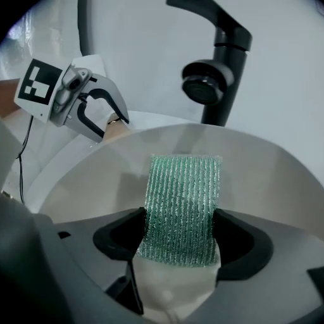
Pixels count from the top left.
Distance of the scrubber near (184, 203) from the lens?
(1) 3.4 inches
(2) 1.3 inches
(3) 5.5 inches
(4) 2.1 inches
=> 1
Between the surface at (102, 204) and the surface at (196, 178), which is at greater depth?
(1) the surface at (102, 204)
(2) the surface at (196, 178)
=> 1
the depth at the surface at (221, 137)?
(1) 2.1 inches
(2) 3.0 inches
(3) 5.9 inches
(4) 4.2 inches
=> 4
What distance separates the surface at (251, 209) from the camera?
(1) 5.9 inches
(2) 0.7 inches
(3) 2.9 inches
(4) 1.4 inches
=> 3
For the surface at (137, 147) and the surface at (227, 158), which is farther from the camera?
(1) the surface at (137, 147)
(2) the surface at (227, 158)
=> 1
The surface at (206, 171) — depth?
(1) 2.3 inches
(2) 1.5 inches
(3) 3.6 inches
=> 3
